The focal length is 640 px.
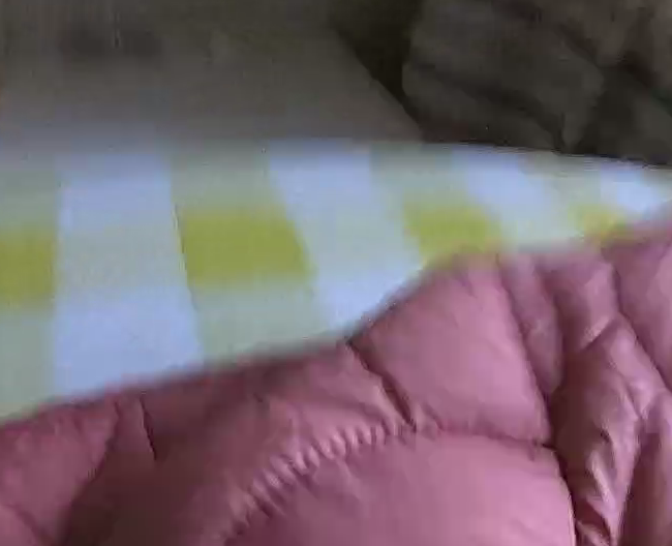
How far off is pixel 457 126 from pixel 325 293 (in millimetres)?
616

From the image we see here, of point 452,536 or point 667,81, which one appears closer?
point 452,536

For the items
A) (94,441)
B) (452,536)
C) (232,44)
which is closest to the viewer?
(452,536)

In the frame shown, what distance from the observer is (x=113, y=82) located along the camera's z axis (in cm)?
77.9

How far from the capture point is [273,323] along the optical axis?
0.26 m

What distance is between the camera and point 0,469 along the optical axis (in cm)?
12.1

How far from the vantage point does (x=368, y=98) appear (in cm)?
84.3

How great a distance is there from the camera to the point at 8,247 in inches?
10.55

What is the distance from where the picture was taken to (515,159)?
1.366 ft

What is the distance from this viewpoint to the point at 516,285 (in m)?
0.15

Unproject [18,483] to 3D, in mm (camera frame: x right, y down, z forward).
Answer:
(-68, 43, 119)

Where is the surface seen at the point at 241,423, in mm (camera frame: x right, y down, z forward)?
(-18, 28, 115)

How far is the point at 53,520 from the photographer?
0.12 metres

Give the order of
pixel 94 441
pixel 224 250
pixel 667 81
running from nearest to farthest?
pixel 94 441 → pixel 224 250 → pixel 667 81

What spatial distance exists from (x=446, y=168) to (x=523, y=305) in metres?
0.25

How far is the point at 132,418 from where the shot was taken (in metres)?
0.13

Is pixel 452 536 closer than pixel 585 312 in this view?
Yes

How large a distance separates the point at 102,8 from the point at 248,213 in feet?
2.46

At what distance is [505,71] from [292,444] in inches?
30.29

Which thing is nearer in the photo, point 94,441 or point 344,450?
point 344,450

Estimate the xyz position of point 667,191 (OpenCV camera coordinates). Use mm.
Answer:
(251, -71, 441)

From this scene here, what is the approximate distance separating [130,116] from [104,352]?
54.6cm

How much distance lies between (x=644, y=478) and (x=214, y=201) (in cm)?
24.8
